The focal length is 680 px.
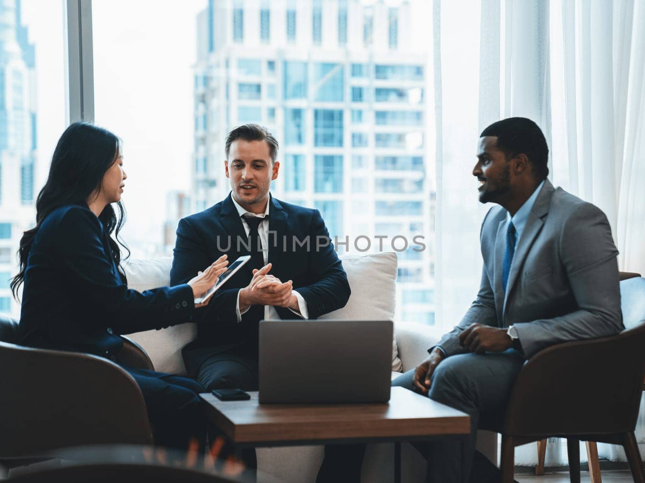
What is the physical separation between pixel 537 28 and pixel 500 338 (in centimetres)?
178

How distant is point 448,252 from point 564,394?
4.09 feet

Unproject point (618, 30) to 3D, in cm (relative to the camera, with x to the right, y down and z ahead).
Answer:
(141, -101, 322)

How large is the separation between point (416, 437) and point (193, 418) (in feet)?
2.46

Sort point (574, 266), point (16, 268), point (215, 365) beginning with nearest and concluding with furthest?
point (574, 266) < point (215, 365) < point (16, 268)

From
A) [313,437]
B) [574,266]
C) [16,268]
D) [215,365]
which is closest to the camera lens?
[313,437]

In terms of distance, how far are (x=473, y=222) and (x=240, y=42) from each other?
4.70ft

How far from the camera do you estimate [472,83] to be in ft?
10.4

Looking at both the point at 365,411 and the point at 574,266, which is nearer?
the point at 365,411

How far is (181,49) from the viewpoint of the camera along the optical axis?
129 inches

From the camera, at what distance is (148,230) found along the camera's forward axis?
10.5 feet

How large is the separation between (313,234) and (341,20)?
124cm

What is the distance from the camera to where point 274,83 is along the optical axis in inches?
132

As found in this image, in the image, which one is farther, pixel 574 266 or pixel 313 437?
pixel 574 266

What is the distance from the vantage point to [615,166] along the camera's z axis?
3237 millimetres

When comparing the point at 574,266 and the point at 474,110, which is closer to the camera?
the point at 574,266

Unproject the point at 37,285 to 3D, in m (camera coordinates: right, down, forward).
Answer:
(-0.81, 0.13, 1.92)

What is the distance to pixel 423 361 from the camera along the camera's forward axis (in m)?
2.41

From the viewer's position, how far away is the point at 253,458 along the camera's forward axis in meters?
2.21

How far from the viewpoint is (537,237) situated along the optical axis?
217cm

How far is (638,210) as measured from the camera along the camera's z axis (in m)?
3.25

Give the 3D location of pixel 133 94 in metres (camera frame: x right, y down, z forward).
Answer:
(-0.90, -0.70, 3.21)

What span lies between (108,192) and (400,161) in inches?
67.8
